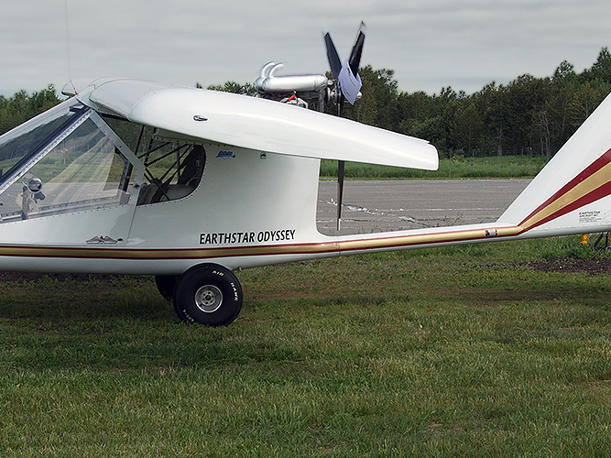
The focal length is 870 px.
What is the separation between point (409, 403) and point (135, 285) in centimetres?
630

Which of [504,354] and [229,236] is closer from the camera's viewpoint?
[504,354]

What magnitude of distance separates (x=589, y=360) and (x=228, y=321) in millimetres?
3644

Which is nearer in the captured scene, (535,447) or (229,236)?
(535,447)

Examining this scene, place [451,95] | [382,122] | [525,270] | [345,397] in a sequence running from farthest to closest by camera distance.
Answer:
1. [451,95]
2. [382,122]
3. [525,270]
4. [345,397]

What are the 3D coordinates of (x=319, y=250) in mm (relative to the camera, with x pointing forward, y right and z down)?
(9779, 154, 243)

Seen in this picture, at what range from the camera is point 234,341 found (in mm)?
8403

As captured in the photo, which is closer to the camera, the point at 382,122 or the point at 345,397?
the point at 345,397

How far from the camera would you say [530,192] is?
1029 centimetres

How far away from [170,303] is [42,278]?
2.86m

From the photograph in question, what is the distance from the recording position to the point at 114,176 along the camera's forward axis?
9.29m

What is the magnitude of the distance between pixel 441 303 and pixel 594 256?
435cm

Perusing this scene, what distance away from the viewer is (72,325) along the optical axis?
9.19 meters

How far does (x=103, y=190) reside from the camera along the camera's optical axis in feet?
30.5

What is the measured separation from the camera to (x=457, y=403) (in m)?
6.28

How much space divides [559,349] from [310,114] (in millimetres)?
3125

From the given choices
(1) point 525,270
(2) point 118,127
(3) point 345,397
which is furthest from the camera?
(1) point 525,270

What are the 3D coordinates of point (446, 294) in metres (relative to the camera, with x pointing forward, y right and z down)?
(11.12, 1.80, 0.84)

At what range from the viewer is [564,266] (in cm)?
1309

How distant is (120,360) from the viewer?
7667 mm

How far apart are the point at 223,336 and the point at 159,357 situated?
39.7 inches

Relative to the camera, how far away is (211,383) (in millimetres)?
6848

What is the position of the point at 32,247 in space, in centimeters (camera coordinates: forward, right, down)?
(905, -284, 20)
